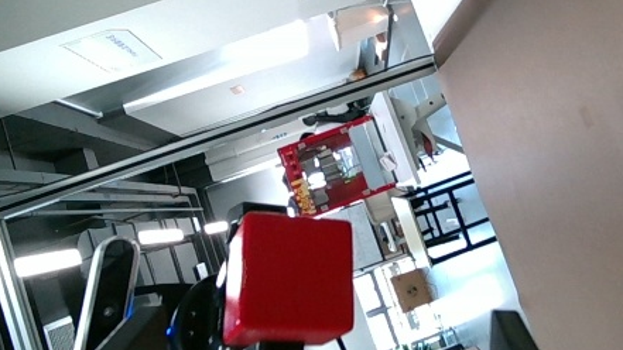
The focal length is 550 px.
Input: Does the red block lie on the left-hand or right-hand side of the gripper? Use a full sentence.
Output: Aligning the TCP with the red block requires a shift to the left.
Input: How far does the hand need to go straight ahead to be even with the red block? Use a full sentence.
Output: To be level with the red block, the gripper must still advance 0.039 m.
